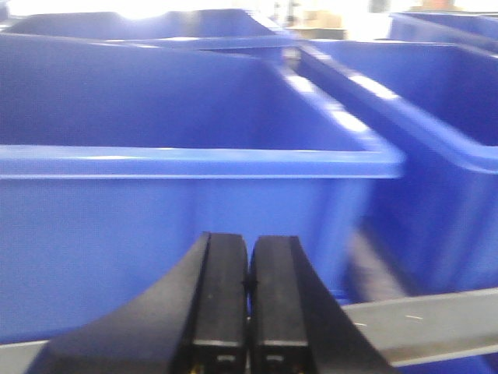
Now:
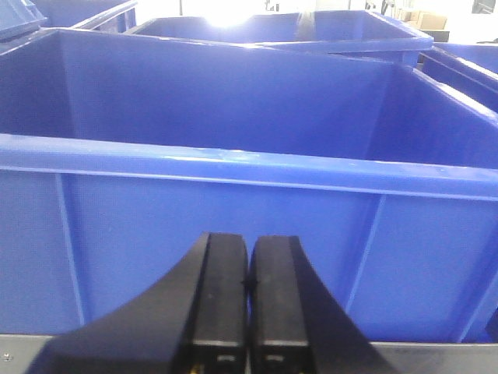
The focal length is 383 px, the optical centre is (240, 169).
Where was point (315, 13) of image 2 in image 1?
[199, 12]
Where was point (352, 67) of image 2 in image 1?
[216, 66]
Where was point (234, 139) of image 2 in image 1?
[104, 140]
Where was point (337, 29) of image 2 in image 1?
[223, 28]
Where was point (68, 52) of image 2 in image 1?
out of view
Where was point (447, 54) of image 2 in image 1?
[304, 53]
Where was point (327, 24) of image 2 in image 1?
[213, 22]
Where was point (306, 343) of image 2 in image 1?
on the gripper
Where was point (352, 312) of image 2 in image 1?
hidden
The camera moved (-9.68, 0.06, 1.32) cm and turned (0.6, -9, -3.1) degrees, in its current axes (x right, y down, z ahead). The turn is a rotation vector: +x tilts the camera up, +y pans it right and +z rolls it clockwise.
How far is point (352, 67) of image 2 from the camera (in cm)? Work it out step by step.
Same point in image 1: (216, 66)
Lens distortion: small
Without the rotation = (216, 66) rotated by (-0.6, 9, 3.1) degrees = (282, 70)
Shift in x = 282 − 352 = -70 px
Pixels from centre = 282 − 240 = 42 px
Depth = (focal length × move right − pixels from centre × move ahead) ÷ shift = (383 × (-9.68) − 42 × 1.32) ÷ (-70) = (-3707.44 − 55.44) ÷ (-70) = -3762.88 ÷ (-70) = 53.8 cm
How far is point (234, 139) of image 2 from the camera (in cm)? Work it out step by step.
Same point in image 1: (104, 140)
Lens distortion: small
Without the rotation = (104, 140) rotated by (-0.6, 9, 3.1) degrees = (170, 140)
Shift in x = 170 − 234 = -64 px
Pixels from centre = 170 − 240 = -70 px
Depth = (focal length × move right − pixels from centre × move ahead) ÷ shift = (383 × (-9.68) − (-70) × 1.32) ÷ (-64) = (-3707.44 − (-92.4)) ÷ (-64) = -3615.04 ÷ (-64) = 56.5 cm
